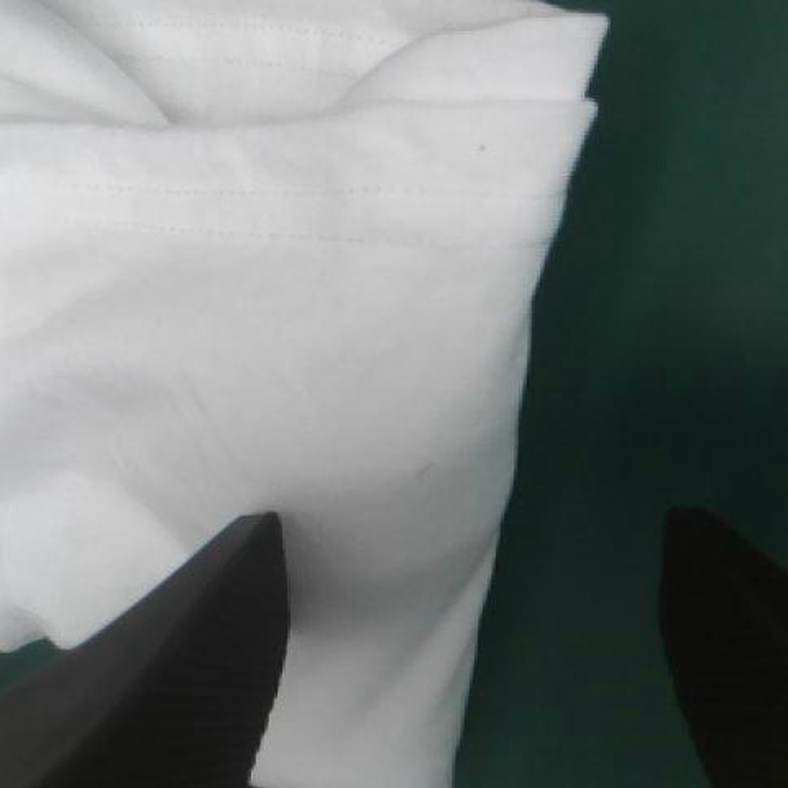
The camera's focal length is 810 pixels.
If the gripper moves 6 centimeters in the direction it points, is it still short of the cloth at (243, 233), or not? No
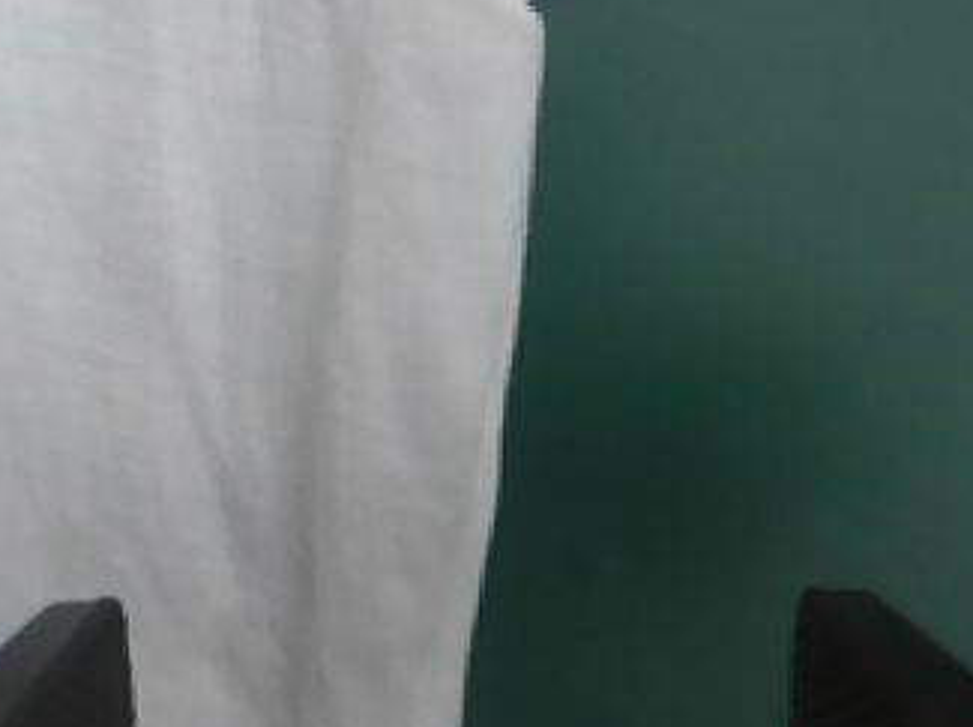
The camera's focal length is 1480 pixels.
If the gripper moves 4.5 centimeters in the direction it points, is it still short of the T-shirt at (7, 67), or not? Yes
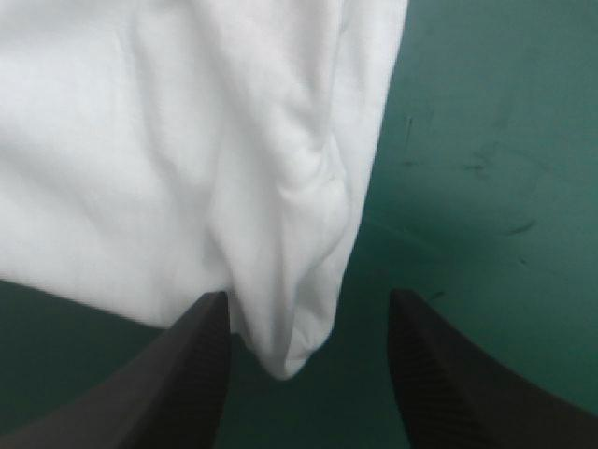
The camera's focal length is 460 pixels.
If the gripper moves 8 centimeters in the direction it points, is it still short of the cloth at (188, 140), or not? No
